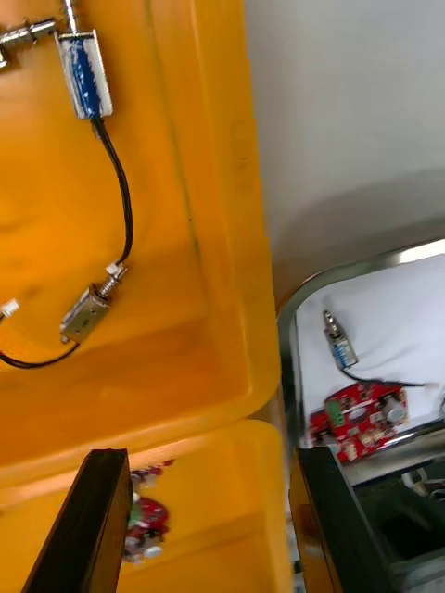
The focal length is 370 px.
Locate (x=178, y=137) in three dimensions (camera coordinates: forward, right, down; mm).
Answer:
(172, -17, -71)

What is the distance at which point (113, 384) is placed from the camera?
20.2cm

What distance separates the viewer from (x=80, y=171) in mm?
171

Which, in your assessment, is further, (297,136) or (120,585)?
(120,585)

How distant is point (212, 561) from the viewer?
1.262 feet

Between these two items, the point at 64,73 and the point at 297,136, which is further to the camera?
the point at 297,136

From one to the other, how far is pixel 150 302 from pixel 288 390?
0.356ft

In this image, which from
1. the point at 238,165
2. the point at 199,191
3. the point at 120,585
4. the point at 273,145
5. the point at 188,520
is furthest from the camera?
the point at 120,585

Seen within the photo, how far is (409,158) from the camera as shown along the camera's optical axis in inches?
8.23

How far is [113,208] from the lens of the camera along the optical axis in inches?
7.25

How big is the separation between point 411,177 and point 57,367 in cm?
24.2

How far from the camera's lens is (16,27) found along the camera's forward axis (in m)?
0.14

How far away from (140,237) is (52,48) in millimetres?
90

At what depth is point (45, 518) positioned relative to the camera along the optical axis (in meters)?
0.30

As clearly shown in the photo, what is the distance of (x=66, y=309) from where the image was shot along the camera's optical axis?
20.7cm

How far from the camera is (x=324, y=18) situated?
0.16 meters

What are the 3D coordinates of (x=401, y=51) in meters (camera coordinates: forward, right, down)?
(0.178, 0.093, -0.117)

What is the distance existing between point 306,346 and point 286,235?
3.61 inches

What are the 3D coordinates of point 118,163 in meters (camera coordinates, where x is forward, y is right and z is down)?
(0.153, -0.040, -0.052)

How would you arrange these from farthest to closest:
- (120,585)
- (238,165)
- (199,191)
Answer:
(120,585) > (199,191) > (238,165)

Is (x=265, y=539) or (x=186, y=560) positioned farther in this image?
(x=186, y=560)

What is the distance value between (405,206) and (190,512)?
1.079 ft

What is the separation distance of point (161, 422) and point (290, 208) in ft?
0.44
